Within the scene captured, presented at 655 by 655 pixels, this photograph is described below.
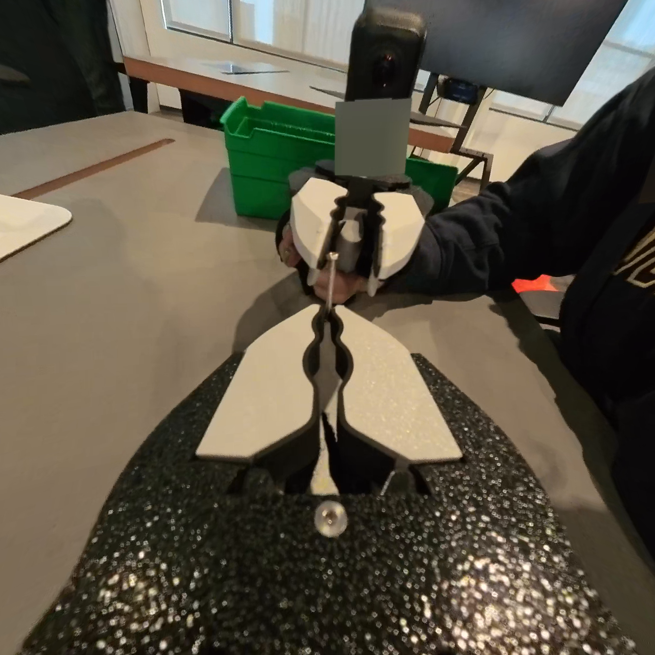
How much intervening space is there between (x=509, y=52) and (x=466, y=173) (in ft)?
2.75

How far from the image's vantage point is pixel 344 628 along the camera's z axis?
0.04 meters

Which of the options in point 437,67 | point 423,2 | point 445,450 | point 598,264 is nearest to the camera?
point 445,450

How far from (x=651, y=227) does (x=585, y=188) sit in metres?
0.08

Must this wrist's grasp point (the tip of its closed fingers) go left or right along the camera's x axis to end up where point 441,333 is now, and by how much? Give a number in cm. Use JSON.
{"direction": "right", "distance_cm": 11.2}

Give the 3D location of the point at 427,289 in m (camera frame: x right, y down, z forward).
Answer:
(0.110, -0.042, 0.304)

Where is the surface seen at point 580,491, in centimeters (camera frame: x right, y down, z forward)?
(16.5, 10.7, 17.9)

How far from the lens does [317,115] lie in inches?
17.82

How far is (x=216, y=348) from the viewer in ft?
0.68

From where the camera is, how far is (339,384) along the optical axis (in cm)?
20.5

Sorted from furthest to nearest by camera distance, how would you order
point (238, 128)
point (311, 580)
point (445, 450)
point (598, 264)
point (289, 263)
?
point (238, 128) → point (598, 264) → point (289, 263) → point (445, 450) → point (311, 580)

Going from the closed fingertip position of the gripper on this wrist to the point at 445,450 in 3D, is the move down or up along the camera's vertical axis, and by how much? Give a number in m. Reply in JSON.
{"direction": "down", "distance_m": 0.038}

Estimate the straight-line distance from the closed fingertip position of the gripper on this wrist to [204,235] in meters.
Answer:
0.24

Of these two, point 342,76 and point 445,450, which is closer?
point 445,450

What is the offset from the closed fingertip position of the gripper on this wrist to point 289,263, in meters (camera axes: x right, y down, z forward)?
(-0.030, -0.041, 0.071)

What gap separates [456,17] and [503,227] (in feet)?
8.82

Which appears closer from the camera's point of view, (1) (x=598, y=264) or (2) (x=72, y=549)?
(2) (x=72, y=549)

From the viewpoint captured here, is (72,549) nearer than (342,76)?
Yes

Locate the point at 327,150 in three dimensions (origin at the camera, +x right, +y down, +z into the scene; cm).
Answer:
(0.0, -19.9, 30.9)

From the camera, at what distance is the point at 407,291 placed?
0.31 metres

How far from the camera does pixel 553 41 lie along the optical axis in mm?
1963

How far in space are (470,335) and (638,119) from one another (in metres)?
0.21

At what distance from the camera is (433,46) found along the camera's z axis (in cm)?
200.9

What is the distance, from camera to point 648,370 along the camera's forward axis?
0.19m

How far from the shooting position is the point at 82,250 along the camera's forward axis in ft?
0.85

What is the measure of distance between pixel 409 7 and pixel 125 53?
2972 mm

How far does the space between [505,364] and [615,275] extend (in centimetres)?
10.8
